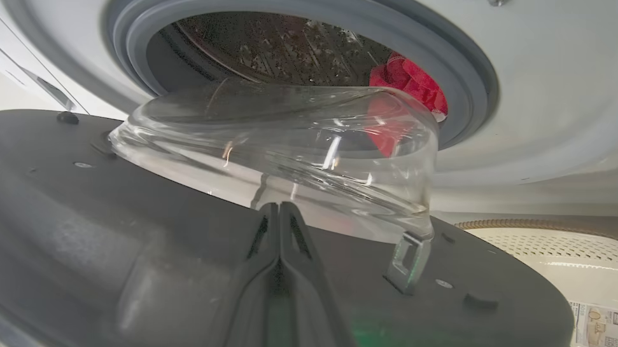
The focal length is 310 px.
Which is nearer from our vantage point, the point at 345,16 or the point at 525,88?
the point at 345,16

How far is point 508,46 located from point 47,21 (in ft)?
0.984

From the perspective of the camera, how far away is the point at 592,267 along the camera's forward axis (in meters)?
0.443

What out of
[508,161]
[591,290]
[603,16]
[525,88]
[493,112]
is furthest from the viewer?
[591,290]

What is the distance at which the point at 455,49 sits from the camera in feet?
0.568

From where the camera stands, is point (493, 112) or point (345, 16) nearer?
point (345, 16)

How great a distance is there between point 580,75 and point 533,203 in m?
0.292

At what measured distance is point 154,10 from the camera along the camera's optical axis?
0.172 meters

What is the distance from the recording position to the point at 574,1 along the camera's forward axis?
12.5 cm

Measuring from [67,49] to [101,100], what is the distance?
9.6cm

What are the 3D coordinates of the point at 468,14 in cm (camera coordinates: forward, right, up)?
(14.5, 7.2, 7.2)

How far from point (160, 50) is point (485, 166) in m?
0.364

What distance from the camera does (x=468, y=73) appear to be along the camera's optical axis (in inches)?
7.61

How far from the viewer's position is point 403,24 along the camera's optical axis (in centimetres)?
15.6

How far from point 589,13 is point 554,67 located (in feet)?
0.173

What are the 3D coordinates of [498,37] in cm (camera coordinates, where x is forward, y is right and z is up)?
(16.0, 9.3, 6.7)

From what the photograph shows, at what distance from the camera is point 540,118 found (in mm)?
251

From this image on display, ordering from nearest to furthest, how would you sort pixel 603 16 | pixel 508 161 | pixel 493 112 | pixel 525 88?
pixel 603 16 → pixel 525 88 → pixel 493 112 → pixel 508 161

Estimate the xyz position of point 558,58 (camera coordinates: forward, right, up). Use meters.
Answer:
(0.168, 0.127, 0.059)

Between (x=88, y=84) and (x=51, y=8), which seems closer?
(x=51, y=8)

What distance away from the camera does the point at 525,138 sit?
293mm

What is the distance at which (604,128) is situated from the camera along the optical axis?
22.6cm

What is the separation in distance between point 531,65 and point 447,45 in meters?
0.051
